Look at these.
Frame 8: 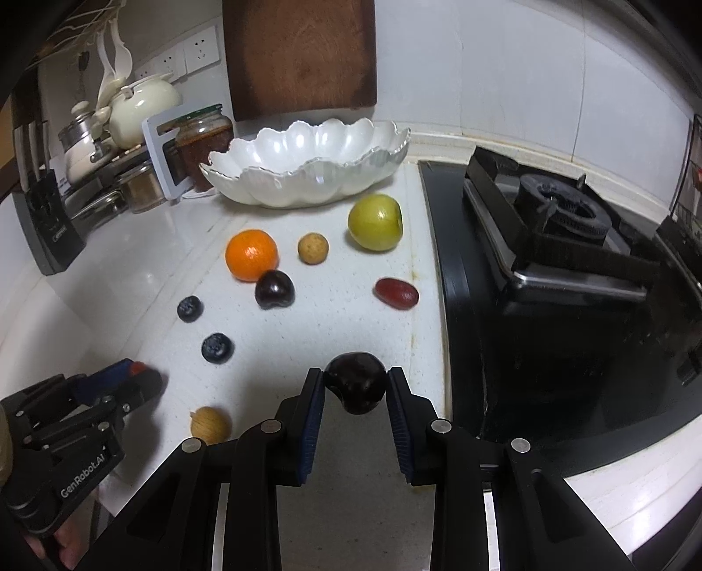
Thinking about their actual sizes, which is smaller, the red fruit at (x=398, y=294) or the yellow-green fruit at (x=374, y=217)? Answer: The red fruit.
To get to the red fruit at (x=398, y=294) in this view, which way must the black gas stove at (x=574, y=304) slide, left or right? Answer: Left.
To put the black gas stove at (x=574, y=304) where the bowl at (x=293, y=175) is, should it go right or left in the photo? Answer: Left.
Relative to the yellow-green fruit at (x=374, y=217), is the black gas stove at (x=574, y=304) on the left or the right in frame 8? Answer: Right.
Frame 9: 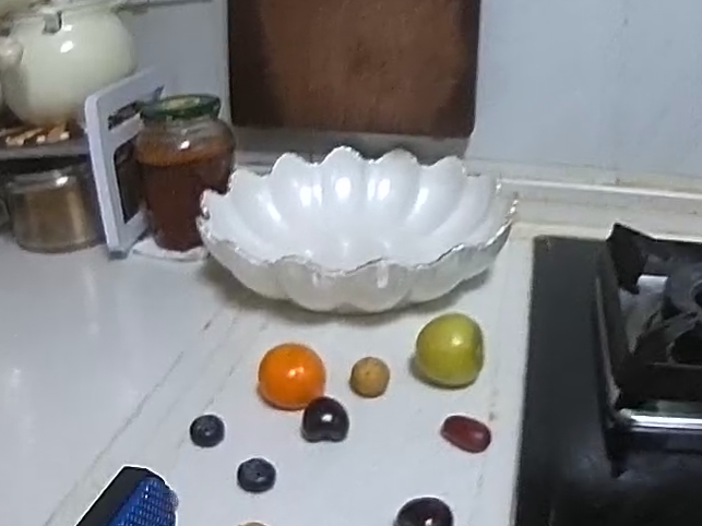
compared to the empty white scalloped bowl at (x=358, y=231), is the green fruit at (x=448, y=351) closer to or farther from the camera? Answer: Closer.
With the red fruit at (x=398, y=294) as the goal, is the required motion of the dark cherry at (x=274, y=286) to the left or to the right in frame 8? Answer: Right.
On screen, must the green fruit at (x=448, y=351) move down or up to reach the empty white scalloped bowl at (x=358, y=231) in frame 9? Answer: Up.
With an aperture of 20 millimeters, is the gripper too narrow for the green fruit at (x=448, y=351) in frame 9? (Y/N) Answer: Y.
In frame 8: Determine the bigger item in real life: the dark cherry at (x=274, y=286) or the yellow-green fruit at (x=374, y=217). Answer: The yellow-green fruit.
